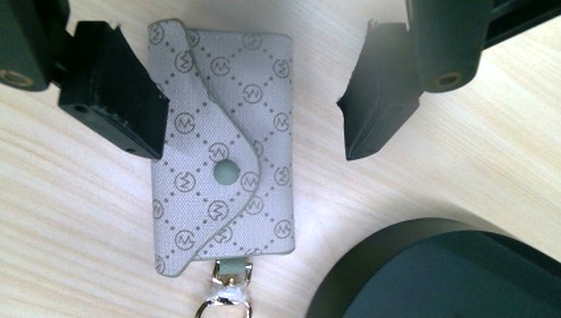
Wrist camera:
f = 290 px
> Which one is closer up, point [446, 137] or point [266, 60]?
Point [266, 60]
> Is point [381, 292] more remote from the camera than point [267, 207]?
Yep
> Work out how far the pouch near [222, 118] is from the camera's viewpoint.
0.118 m
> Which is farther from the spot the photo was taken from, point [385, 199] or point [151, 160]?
Point [385, 199]
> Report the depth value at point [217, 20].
0.145 m
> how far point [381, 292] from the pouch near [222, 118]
0.126 m
